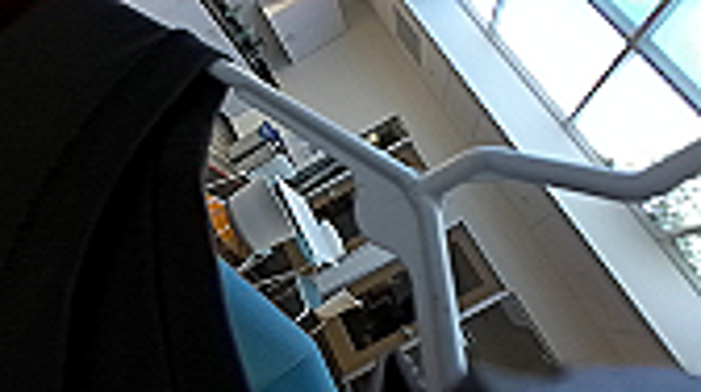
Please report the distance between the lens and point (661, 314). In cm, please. 320.7
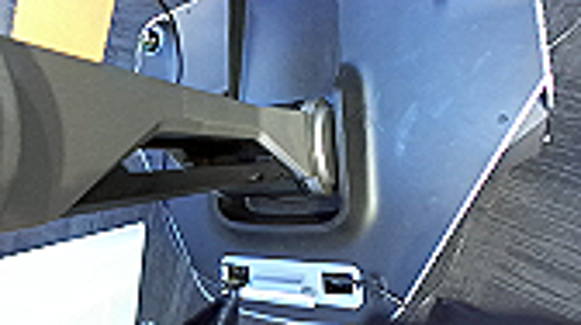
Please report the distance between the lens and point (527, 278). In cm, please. 54.8
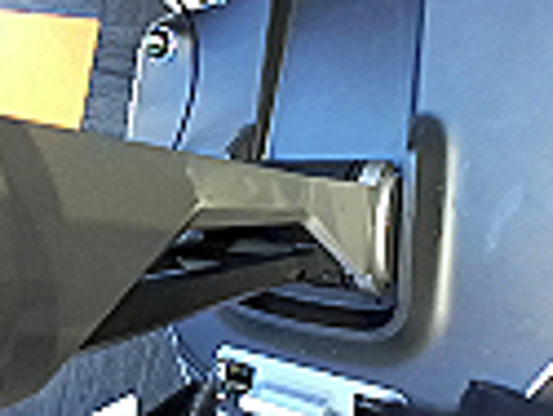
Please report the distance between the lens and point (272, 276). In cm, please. 24.4
